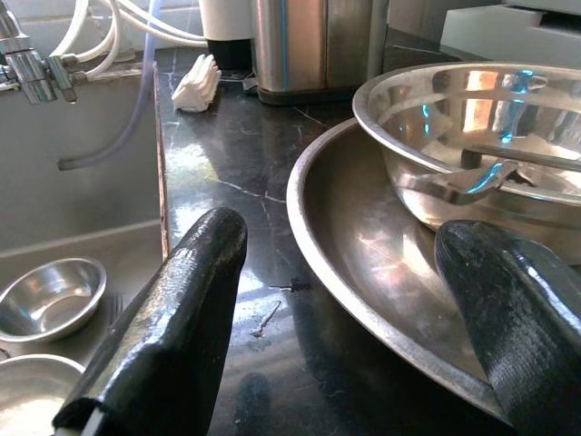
Give the pixel coordinates of the wide steel tray.
Answer:
(344,245)
What's the z-distance of the spot at pixel (426,259) from the camera? Tell me briefly.
Answer:
About 15.2 centimetres from the camera.
Is there a dark marble counter in view?
Answer:
Yep
Point to a steel mixing bowl.
Answer:
(471,118)
